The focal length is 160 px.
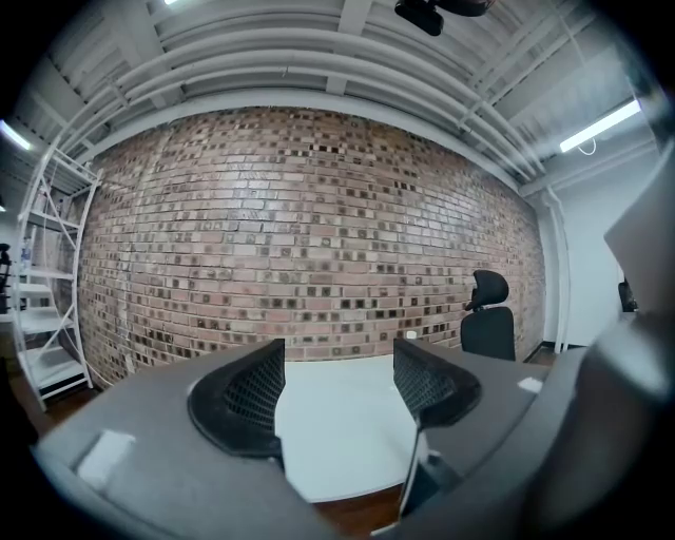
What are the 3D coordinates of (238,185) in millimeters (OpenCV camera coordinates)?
(-520, -424, 693)

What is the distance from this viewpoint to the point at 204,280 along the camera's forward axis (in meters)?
0.618

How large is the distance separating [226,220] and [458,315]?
1473 millimetres

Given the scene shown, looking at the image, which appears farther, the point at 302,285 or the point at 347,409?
the point at 302,285

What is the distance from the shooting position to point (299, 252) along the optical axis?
728mm

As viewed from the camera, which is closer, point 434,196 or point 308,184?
point 308,184

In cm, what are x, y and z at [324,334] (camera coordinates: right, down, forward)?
(-6.9, 32.2, 71.2)

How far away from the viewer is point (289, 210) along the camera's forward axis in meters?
0.737

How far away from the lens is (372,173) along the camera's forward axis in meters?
0.859

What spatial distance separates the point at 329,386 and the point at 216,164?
1222 millimetres

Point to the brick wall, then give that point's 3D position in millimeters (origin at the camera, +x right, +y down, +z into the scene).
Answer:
(317, 233), at (-102, -160, 755)

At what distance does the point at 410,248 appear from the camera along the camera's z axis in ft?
2.810

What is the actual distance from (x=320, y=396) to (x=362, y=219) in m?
0.792

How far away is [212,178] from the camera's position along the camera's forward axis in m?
0.663

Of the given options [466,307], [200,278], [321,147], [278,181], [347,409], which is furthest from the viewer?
[321,147]

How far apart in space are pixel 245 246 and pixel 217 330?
0.422m

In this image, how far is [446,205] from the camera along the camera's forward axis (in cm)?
96.4

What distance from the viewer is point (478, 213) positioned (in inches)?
41.33
